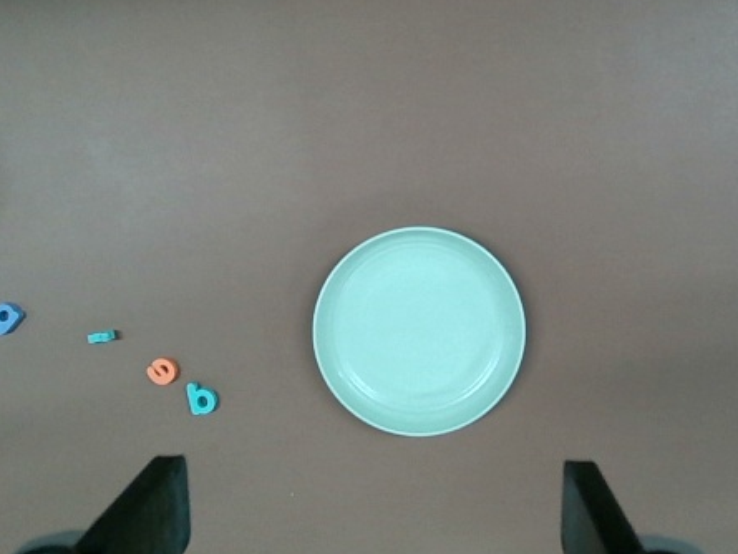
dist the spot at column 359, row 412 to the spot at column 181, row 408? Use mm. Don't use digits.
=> one hundred eighty millimetres
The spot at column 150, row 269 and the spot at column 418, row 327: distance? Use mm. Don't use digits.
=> two hundred sixty-seven millimetres
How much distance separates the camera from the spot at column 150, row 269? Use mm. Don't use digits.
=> six hundred forty-four millimetres
